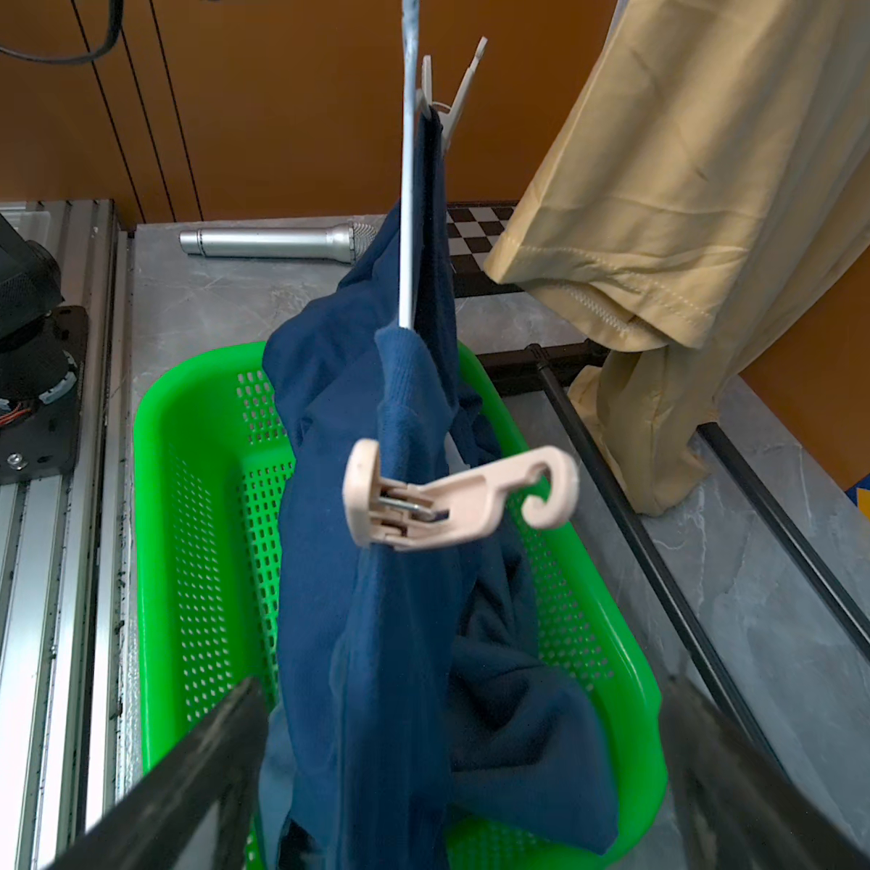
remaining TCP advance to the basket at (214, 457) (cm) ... 28.8
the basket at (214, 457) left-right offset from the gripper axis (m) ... left by 0.210
